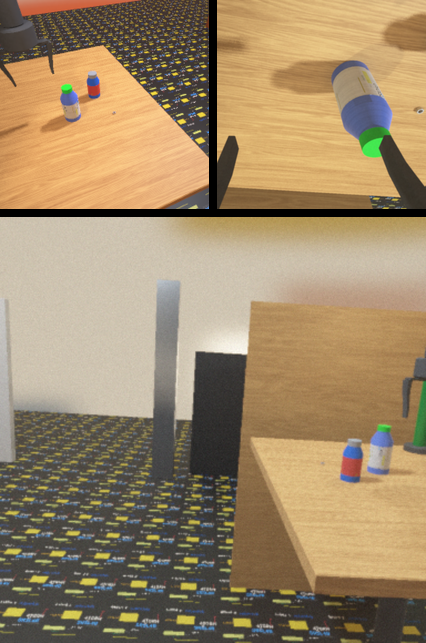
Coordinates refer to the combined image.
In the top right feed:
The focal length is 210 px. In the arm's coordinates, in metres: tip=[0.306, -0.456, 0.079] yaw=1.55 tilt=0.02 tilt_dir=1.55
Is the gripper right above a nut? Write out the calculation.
Nut: pixel (421, 110)
Going straight down, the gripper lands at: (299, 46)
Error right in the picture ≈ 0.191 m
Error up in the picture ≈ -0.110 m
Picture right, in the arm's axes = (cos(yaw), sin(yaw)) = (cos(1.55), sin(1.55)) = (0.021, 1.000)
Picture up, in the arm's axes = (-sin(yaw), cos(yaw)) = (-1.000, 0.021)
Move = error right × picture right + error up × picture up = 0.191 × (0.021, 1.000) + (-0.110) × (-1.000, 0.021) = (0.114, 0.189) m
Goal = tip + move = (0.306, -0.456) + (0.114, 0.189) = (0.420, -0.267) m
Length of the move = √(0.114² + 0.189²) = 0.221 m
Lined up (within 0.02 m)? 0.221 ≥ 0.02, so no
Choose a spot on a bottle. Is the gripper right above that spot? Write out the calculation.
Bottle: pixel (361, 105)
Going straight down, the gripper lands at: (299, 46)
Error right in the picture ≈ 0.058 m
Error up in the picture ≈ -0.024 m
Picture right, in the arm's axes = (cos(yaw), sin(yaw)) = (cos(1.55), sin(1.55)) = (0.021, 1.000)
Picture up, in the arm's axes = (-sin(yaw), cos(yaw)) = (-1.000, 0.021)
Move = error right × picture right + error up × picture up = 0.058 × (0.021, 1.000) + (-0.024) × (-1.000, 0.021) = (0.025, 0.057) m
Goal = tip + move = (0.306, -0.456) + (0.025, 0.057) = (0.331, -0.399) m
Length of the move = √(0.025² + 0.057²) = 0.062 m
Lined up (within 0.02 m)? 0.062 ≥ 0.02, so no
